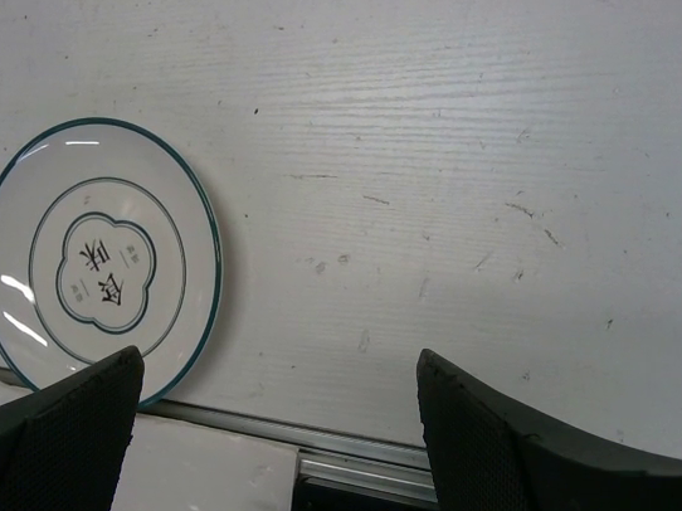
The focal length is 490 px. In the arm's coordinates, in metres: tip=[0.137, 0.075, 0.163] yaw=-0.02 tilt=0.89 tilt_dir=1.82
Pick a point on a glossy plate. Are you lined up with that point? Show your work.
Glossy plate: pixel (98, 273)
Spot straight below the gripper: (368, 324)
Error right in the image ≈ -0.191 m
Error up in the image ≈ 0.030 m
Image right, in the arm's axes = (cos(yaw), sin(yaw)) = (cos(-0.02), sin(-0.02)) = (1.000, -0.020)
Image up, in the arm's axes = (-sin(yaw), cos(yaw)) = (0.020, 1.000)
Move = error right × image right + error up × image up = -0.191 × (1.000, -0.020) + 0.030 × (0.020, 1.000) = (-0.190, 0.034) m
Target = tip + move = (0.137, 0.075) + (-0.190, 0.034) = (-0.053, 0.109) m
Distance to move = √((-0.190)² + 0.034²) = 0.193 m
Lined up (within 0.02 m)? 0.193 ≥ 0.02, so no
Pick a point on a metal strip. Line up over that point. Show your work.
Metal strip: pixel (274, 429)
Spot straight below the gripper: (368, 324)
Error right in the image ≈ -0.060 m
Error up in the image ≈ -0.070 m
Image right, in the arm's axes = (cos(yaw), sin(yaw)) = (cos(-0.02), sin(-0.02)) = (1.000, -0.020)
Image up, in the arm's axes = (-sin(yaw), cos(yaw)) = (0.020, 1.000)
Move = error right × image right + error up × image up = -0.060 × (1.000, -0.020) + (-0.070) × (0.020, 1.000) = (-0.061, -0.069) m
Target = tip + move = (0.137, 0.075) + (-0.061, -0.069) = (0.076, 0.006) m
Distance to move = √((-0.061)² + (-0.069)²) = 0.092 m
Lined up to begin with (within 0.02 m)? 0.092 ≥ 0.02, so no
